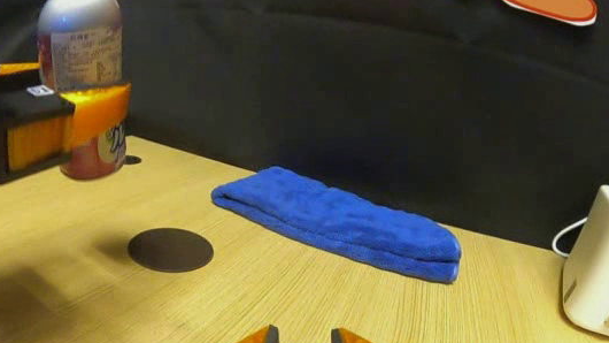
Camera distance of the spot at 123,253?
approx. 35 centimeters

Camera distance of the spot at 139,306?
approx. 28 centimeters

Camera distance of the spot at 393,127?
approx. 57 centimeters

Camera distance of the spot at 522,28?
approx. 43 centimeters

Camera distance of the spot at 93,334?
approx. 23 centimeters

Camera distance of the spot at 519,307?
approx. 36 centimeters

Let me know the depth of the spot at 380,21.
approx. 51 centimeters

